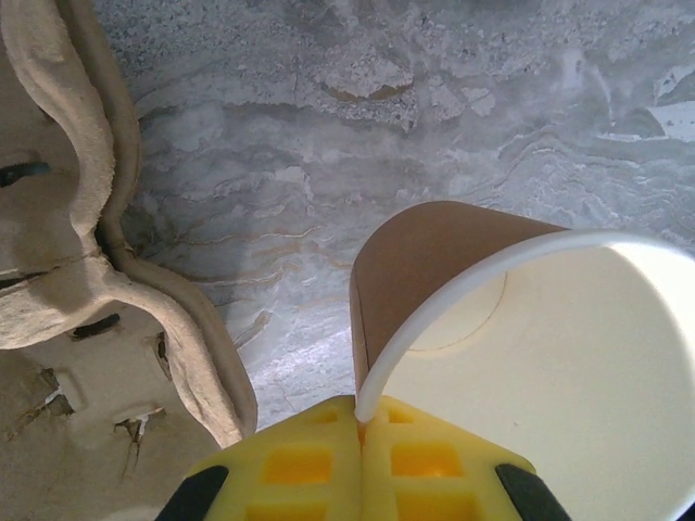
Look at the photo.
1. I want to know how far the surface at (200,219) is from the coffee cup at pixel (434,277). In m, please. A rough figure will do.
0.13
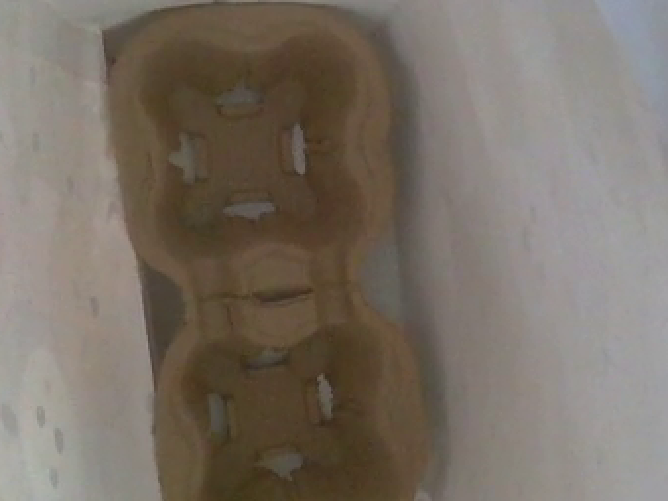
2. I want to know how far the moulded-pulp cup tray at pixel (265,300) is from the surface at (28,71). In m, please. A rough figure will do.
0.12
